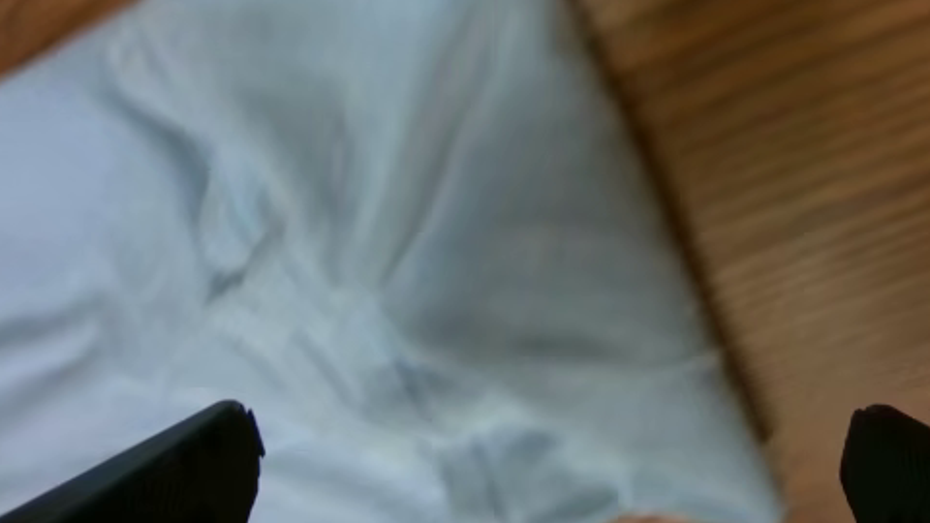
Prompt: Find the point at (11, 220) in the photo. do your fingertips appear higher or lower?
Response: Lower.

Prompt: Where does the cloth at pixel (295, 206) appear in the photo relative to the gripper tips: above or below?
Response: Above.

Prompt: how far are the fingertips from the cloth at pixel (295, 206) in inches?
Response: ~5.1 inches.

